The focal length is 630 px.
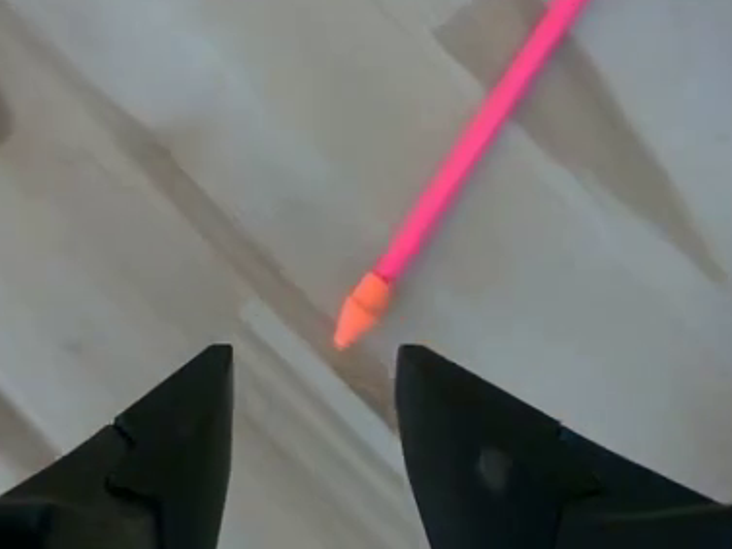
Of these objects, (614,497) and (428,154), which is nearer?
(614,497)

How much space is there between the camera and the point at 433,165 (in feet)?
0.660

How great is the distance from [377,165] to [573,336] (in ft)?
0.268

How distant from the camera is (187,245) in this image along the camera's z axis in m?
0.199

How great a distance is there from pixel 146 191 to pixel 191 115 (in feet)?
0.093

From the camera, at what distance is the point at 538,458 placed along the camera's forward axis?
0.235ft

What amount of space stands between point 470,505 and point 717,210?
164mm

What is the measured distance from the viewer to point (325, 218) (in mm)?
201

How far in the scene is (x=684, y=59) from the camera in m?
0.202

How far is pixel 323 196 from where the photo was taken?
0.657 feet

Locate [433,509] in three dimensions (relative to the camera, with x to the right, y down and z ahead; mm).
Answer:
(9, 34, 93)

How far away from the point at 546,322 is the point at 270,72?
117mm

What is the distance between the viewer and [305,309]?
0.204 meters

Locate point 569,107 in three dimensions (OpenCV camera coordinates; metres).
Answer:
(0.061, -0.051, 0.202)

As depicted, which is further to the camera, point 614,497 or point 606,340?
point 606,340

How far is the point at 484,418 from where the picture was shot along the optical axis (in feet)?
0.267

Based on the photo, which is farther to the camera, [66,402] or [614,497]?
[66,402]

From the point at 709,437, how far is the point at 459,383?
159 millimetres

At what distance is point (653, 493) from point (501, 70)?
0.158 meters

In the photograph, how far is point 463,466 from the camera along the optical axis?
83mm

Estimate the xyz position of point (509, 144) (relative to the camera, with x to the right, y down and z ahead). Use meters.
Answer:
(0.043, -0.040, 0.202)
